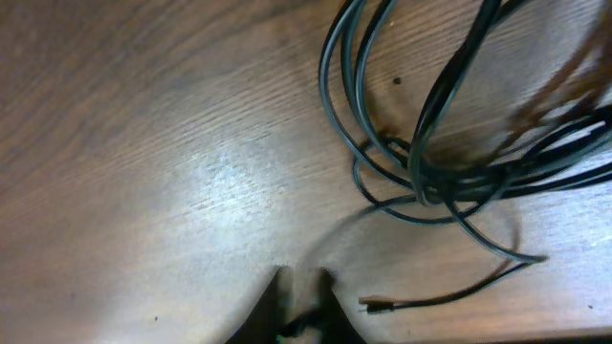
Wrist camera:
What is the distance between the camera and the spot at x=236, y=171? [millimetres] 166 millimetres
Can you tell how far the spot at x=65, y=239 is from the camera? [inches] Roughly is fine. 9 inches
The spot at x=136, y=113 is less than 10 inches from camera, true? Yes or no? yes
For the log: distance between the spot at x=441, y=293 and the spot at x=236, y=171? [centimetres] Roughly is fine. 18 centimetres
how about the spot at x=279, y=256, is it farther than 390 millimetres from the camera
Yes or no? no
